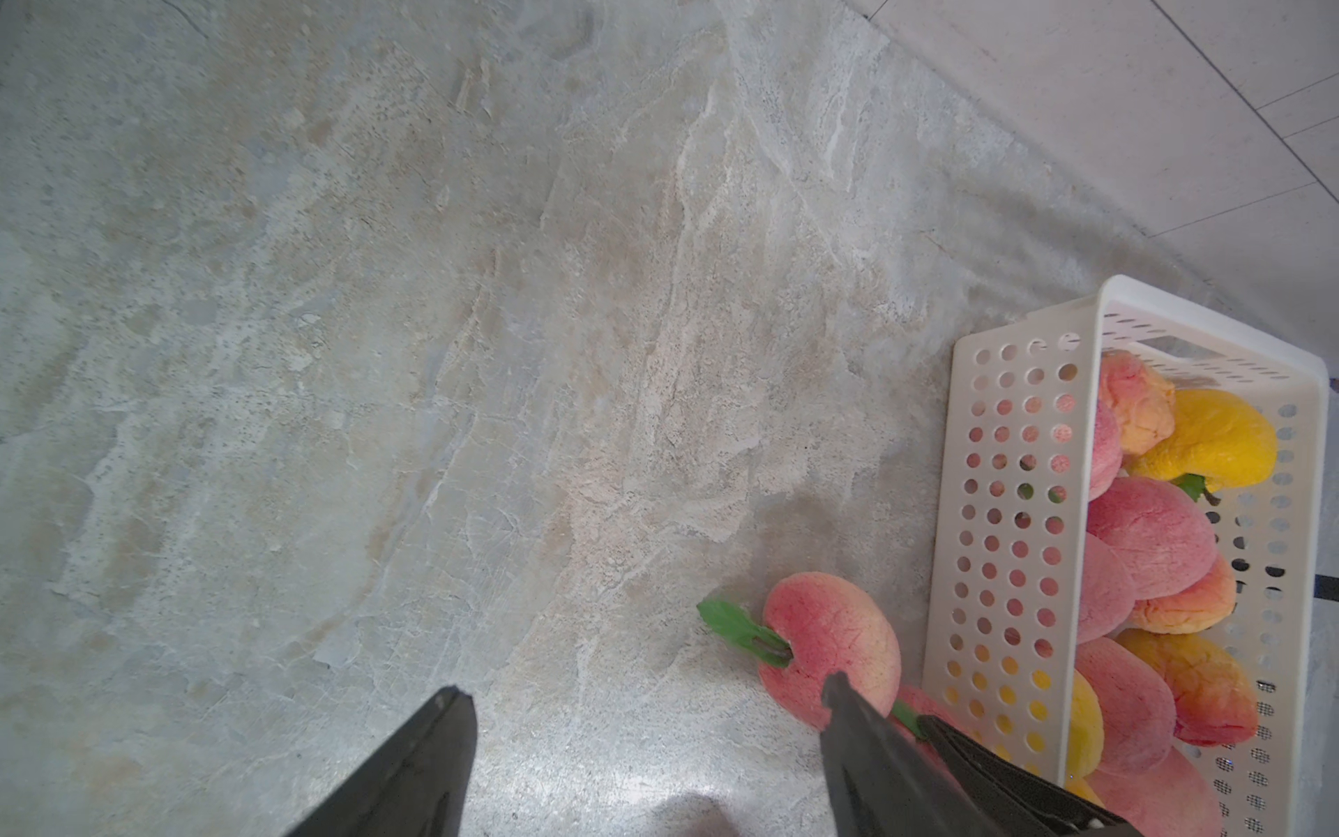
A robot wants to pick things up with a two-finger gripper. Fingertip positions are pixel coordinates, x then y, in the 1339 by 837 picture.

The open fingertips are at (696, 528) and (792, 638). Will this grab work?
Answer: No

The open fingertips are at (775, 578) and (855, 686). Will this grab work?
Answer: Yes

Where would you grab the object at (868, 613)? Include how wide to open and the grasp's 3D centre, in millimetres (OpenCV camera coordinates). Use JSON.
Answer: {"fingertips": [[757, 696], [863, 578]], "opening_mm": 77, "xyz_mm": [77, 91, 228]}

